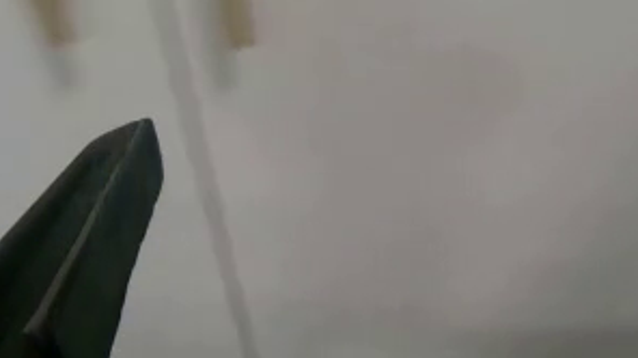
So how far away from us is pixel (x=173, y=65) in this picture (centimeters)? Answer in JSON. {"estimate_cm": 32.6}
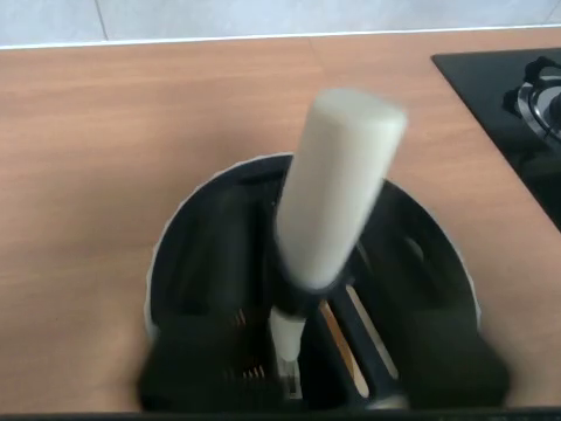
So how far away from us is pixel (x=263, y=56) in this picture (centimeters)? Answer in JSON. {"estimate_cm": 56.6}
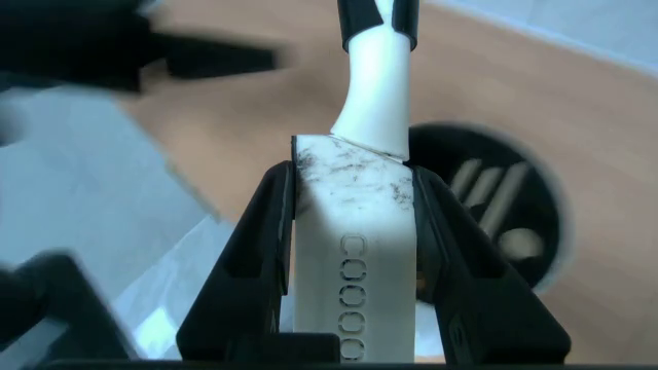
So how far away from us is the holder at (x=494, y=200) in this picture (centimeters)? Answer in JSON. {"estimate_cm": 22.3}
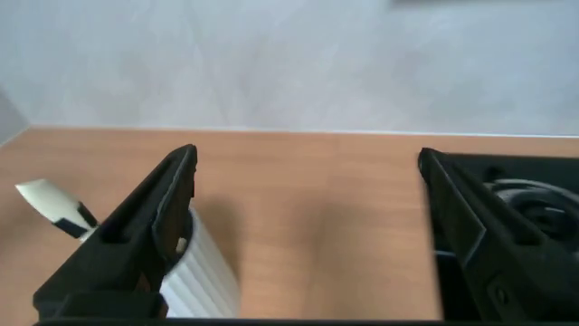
So how far away from us is the holder at (x=204, y=272) in this picture (centimeters)? Answer in JSON. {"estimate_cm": 36.6}
